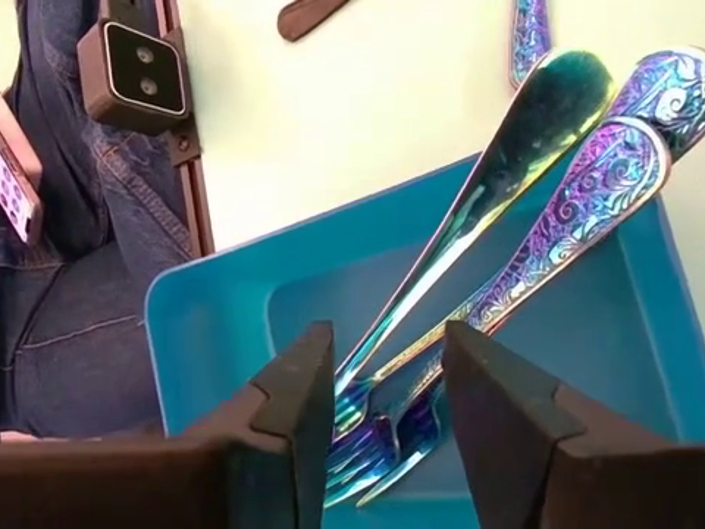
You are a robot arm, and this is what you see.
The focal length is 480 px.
Query: Which one's nearer, the surface at [570, 152] or the surface at [332, 103]?
Result: The surface at [570, 152].
Query: From the viewpoint of this shot, is the surface at [595, 65] under 0.2 m away?
Result: Yep.
Query: Is the surface at [677, 221] more distant from the camera than 0.11 m?
Result: Yep.
Query: Which is closer to the camera if you compare the surface at [414, 80] and the surface at [674, 325]?
Result: The surface at [674, 325].
Query: Length of the straight line joining the surface at [332, 103] and the surface at [414, 80], in meters? A rough figure will do.
Result: 0.04 m.
